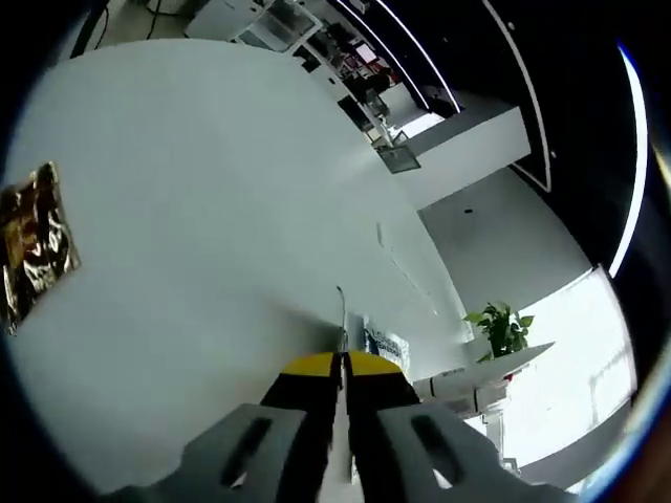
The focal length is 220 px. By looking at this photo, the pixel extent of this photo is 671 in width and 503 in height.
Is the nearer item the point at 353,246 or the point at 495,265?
the point at 353,246

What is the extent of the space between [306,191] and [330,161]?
0.127 meters

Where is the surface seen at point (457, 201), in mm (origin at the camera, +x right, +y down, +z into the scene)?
(1891, -797, 3104)

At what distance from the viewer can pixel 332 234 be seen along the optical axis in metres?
0.232

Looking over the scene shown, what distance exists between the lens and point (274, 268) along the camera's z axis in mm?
146

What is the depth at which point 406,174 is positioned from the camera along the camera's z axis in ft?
8.142

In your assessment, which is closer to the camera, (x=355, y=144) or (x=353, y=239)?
(x=353, y=239)

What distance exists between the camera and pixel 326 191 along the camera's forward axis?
0.265 meters

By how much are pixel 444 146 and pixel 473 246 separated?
1.364 metres

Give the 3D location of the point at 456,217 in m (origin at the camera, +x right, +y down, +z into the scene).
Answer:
(1.777, -0.518, 2.982)

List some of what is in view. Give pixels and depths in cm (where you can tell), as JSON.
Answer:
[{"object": "white bench", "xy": [211, 210], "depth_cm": 11.9}, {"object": "gold foil sachet", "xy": [33, 252]}, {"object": "tubes", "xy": [461, 386], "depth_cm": 17.5}, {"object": "flat dark packet", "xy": [383, 344], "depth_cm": 21.0}]

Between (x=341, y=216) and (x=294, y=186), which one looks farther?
(x=341, y=216)

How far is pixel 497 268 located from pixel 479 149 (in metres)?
1.480

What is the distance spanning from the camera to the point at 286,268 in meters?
0.155

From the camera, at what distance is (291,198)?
198 mm

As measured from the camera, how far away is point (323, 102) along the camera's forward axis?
1.660 ft

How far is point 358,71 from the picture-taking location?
339.6 cm

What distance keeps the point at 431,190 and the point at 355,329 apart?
9.163 feet
